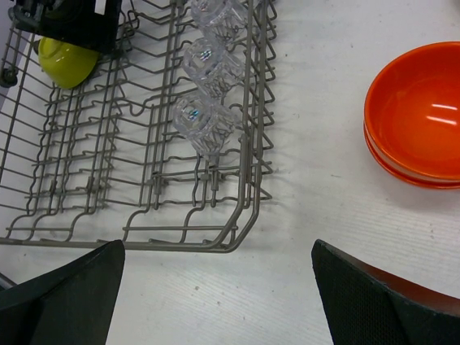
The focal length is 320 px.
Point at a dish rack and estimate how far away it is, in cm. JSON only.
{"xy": [86, 166], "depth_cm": 49.2}
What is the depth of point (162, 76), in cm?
45.7
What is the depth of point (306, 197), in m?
0.327
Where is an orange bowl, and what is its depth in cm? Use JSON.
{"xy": [418, 101], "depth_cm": 25.8}
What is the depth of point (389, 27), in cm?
32.5
